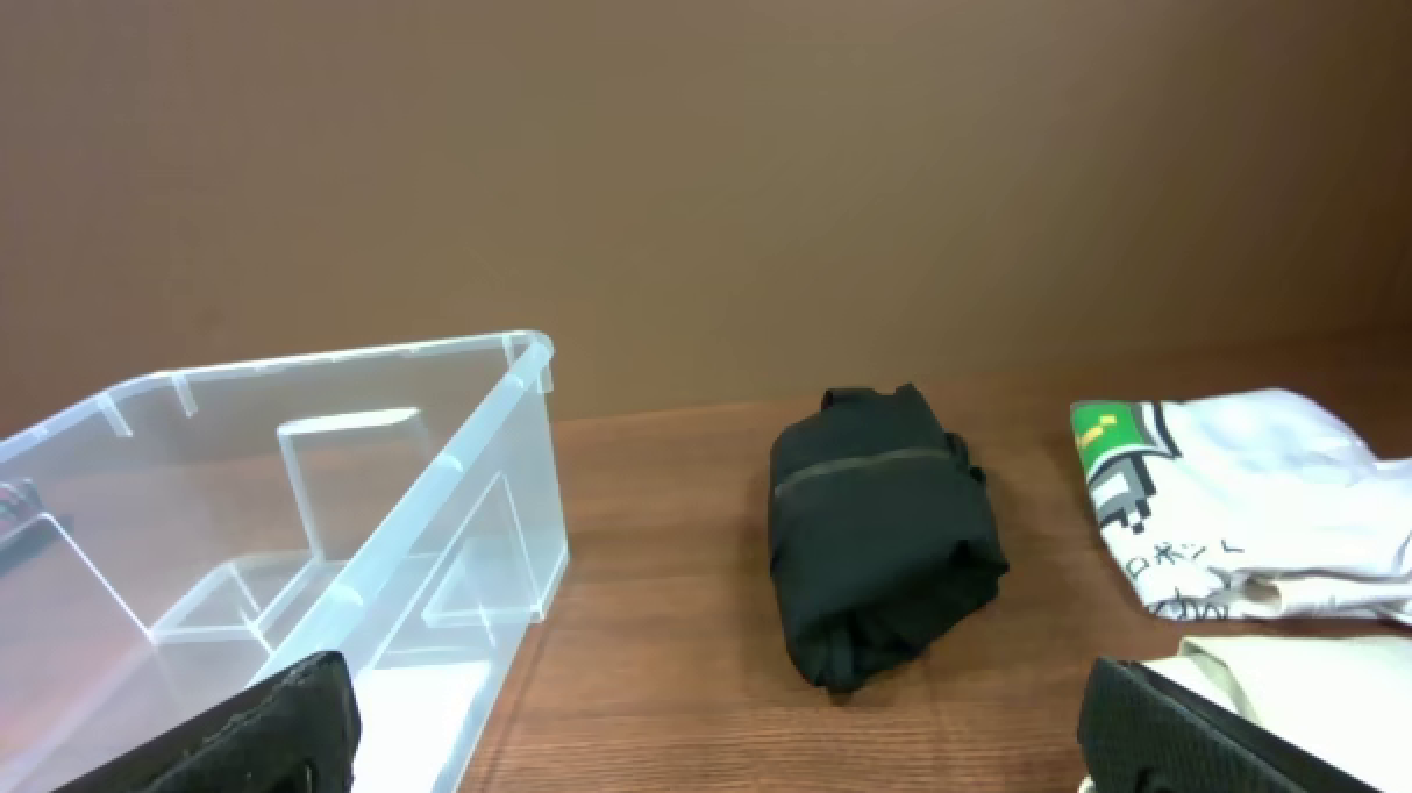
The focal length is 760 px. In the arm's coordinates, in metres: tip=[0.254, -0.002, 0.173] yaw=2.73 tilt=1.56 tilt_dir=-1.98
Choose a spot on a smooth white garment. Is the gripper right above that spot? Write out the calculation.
Smooth white garment: at (1373, 698)
Spot straight below the gripper: below the image
Gap right in the image ≈ 0.177 m
Gap up in the image ≈ 0.097 m
Image right, in the arm's axes = (cos(yaw), sin(yaw)) = (cos(2.73), sin(2.73)) = (-0.916, 0.400)
Image up, in the arm's axes = (-sin(yaw), cos(yaw)) = (-0.400, -0.916)
Move = gap right × image right + gap up × image up = 0.177 × (-0.916, 0.400) + 0.097 × (-0.400, -0.916) = (-0.201, -0.018) m
New position = tip + move = (0.254, -0.002) + (-0.201, -0.018) = (0.053, -0.020) m
Length of the move = √((-0.201)² + (-0.018)²) = 0.202 m
Lined up (within 0.02 m)? 0.202 ≥ 0.02, so no
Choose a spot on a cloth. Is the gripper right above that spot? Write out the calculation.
Cloth: at (887, 556)
Spot straight below the gripper: below the image
Gap right in the image ≈ 0.047 m
Gap up in the image ≈ 0.192 m
Image right, in the arm's axes = (cos(yaw), sin(yaw)) = (cos(2.73), sin(2.73)) = (-0.916, 0.400)
Image up, in the arm's axes = (-sin(yaw), cos(yaw)) = (-0.400, -0.916)
Move = gap right × image right + gap up × image up = 0.047 × (-0.916, 0.400) + 0.192 × (-0.400, -0.916) = (-0.120, -0.157) m
New position = tip + move = (0.254, -0.002) + (-0.120, -0.157) = (0.134, -0.159) m
Length of the move = √((-0.120)² + (-0.157)²) = 0.198 m
Lined up (within 0.02 m)? 0.198 ≥ 0.02, so no
